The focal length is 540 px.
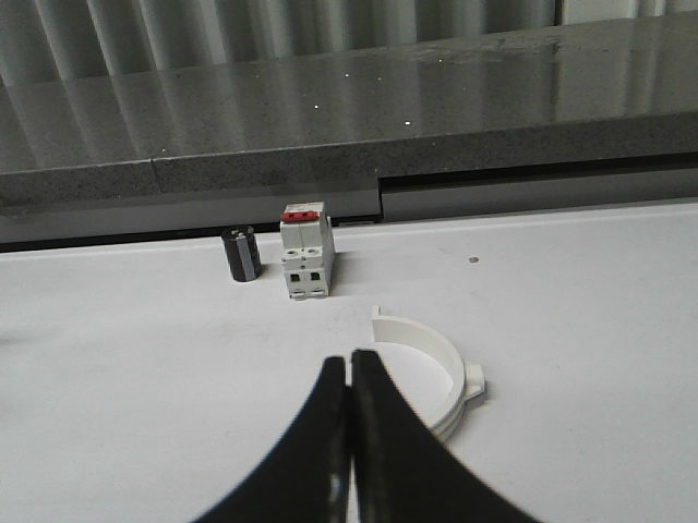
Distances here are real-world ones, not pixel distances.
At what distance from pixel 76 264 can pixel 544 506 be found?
19.77 inches

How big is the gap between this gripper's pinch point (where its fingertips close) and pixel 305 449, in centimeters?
4.0

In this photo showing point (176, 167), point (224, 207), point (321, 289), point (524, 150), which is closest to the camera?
point (321, 289)

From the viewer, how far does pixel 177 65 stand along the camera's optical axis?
109.0cm

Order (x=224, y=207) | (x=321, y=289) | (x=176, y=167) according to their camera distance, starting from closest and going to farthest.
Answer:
(x=321, y=289)
(x=176, y=167)
(x=224, y=207)

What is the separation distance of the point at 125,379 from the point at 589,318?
0.346 metres

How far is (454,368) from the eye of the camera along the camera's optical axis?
0.347m

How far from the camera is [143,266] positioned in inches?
21.77

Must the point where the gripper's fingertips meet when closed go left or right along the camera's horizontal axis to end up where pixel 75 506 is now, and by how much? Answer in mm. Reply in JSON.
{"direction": "left", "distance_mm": 157}

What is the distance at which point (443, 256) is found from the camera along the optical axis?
502 millimetres

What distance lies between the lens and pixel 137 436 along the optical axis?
0.350 metres

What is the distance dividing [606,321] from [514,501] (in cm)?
17.3

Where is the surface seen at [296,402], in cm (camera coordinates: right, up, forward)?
(-3.3, -10.3, 35.9)

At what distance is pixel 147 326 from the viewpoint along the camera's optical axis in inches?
18.09

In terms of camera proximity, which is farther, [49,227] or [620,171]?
[49,227]

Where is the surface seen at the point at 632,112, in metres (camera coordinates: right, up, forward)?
(0.265, 0.126, 0.500)

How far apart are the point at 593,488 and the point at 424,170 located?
32.5cm

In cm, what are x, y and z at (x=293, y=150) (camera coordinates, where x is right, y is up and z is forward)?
(-5.1, 9.7, 53.3)

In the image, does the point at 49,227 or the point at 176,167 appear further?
the point at 49,227

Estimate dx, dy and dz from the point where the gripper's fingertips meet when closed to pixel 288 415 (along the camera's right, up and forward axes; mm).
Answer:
(-40, -77, 234)

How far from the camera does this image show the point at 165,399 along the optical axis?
14.84 inches

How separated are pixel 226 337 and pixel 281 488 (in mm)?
378

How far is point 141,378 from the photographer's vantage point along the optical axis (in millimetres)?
400

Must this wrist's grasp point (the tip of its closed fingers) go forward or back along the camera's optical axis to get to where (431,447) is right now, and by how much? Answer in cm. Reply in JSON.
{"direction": "back", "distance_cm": 4.0}

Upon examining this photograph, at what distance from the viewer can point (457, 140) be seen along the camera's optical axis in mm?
512

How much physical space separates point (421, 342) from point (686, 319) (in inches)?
7.43

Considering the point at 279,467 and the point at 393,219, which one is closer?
the point at 279,467
